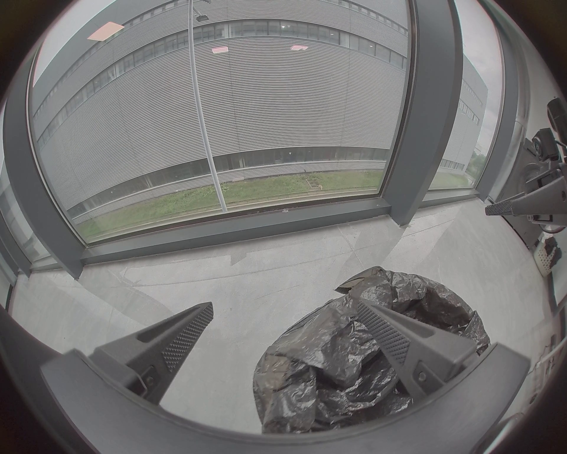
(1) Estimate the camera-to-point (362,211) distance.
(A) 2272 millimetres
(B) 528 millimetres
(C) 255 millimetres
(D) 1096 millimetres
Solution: B
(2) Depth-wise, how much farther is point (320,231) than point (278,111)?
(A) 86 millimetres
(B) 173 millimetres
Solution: B
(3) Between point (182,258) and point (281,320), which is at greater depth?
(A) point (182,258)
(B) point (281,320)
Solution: A
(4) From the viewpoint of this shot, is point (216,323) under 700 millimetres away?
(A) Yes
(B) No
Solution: A
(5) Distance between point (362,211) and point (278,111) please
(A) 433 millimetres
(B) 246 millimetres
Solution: A
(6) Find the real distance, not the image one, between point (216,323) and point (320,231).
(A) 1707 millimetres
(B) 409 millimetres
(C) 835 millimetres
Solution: B
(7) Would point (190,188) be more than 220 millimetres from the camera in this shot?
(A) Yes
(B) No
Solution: A
